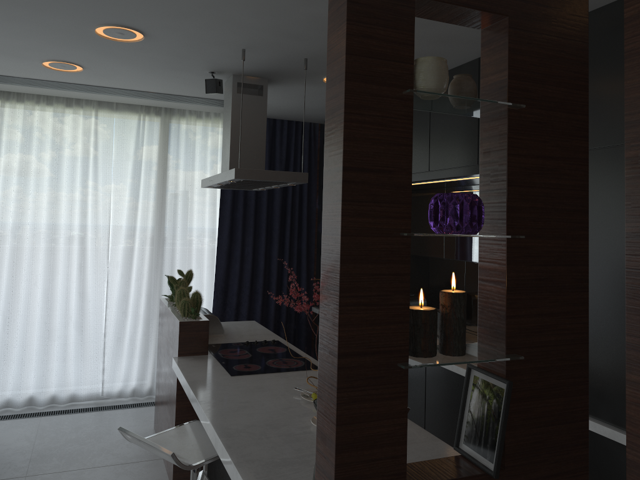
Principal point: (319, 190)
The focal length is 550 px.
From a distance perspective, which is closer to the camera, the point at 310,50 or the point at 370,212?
the point at 370,212

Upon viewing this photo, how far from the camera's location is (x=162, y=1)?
8.27 ft

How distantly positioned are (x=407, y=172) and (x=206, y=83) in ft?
8.84

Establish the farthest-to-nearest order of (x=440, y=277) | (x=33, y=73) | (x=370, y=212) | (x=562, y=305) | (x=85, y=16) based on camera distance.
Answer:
(x=440, y=277) > (x=33, y=73) > (x=85, y=16) > (x=562, y=305) > (x=370, y=212)

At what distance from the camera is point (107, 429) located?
4.07 m

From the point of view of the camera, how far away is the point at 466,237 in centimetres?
398

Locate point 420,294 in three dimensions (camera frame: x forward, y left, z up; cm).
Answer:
(131, -24, -25)

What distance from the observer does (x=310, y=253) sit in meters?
5.42

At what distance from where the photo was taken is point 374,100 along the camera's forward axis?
48.9 inches

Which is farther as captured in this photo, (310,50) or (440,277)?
(440,277)

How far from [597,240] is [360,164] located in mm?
1630

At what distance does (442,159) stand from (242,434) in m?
2.09

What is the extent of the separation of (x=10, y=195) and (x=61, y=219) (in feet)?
1.40

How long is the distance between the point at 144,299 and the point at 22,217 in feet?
3.95

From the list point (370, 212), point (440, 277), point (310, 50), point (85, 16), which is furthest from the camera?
point (440, 277)

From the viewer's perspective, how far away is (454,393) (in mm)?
3257

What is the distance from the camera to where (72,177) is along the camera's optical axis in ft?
15.3

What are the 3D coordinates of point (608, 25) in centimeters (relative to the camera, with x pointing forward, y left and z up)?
(239, -125, 71)

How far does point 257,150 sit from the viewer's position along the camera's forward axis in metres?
3.76

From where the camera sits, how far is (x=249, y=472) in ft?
5.78

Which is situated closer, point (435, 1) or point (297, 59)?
point (435, 1)

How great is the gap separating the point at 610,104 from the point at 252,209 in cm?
342

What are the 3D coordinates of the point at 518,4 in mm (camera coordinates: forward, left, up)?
(1414, -508, 478)
